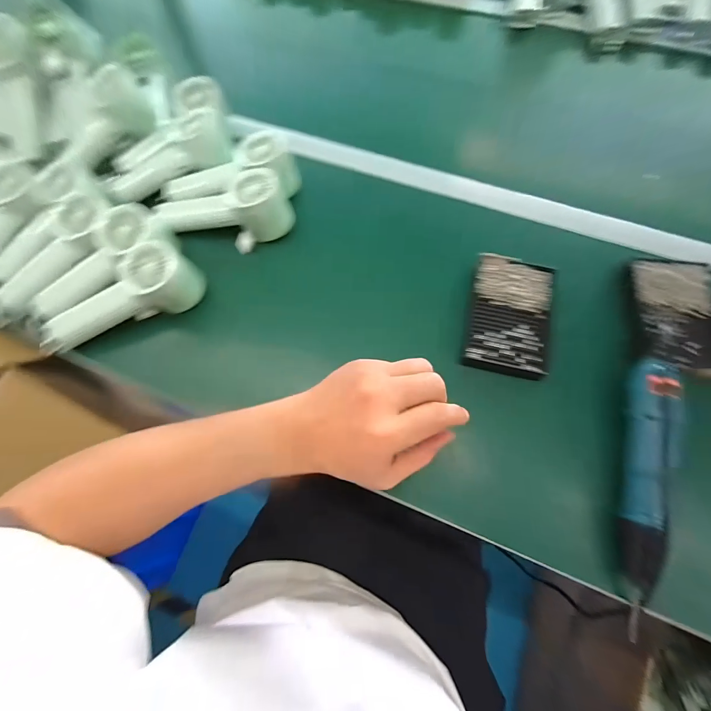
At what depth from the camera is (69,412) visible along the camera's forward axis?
49.1 cm

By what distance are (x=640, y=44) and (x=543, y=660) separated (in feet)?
4.038

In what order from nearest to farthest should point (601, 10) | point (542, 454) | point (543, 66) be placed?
1. point (542, 454)
2. point (601, 10)
3. point (543, 66)

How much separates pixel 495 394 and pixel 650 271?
0.748 ft

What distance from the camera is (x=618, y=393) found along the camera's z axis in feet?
1.130

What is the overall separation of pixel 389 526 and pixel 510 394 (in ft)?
0.914

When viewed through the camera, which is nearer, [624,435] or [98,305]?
[624,435]

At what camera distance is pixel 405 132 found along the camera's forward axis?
42.92 inches

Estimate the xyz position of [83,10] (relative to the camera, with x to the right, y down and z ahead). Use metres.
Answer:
(-1.172, -1.483, 1.438)

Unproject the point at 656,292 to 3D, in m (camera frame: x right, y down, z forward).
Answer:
(0.345, -0.072, 0.383)

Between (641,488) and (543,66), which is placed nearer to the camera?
(641,488)

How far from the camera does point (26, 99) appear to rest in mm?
507

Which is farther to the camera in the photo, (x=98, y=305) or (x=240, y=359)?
(x=240, y=359)

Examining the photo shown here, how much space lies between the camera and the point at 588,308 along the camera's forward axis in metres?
0.390

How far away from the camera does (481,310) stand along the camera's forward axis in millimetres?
390

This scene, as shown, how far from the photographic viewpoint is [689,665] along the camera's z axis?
644mm

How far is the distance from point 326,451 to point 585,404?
0.303m

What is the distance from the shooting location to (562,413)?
397 millimetres

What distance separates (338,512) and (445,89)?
1142mm

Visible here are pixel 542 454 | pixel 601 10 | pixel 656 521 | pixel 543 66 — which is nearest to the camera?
pixel 656 521

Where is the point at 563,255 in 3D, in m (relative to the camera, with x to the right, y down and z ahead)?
(0.263, -0.128, 0.424)

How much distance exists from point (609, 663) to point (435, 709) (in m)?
0.614

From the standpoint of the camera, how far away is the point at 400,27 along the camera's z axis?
0.802 m
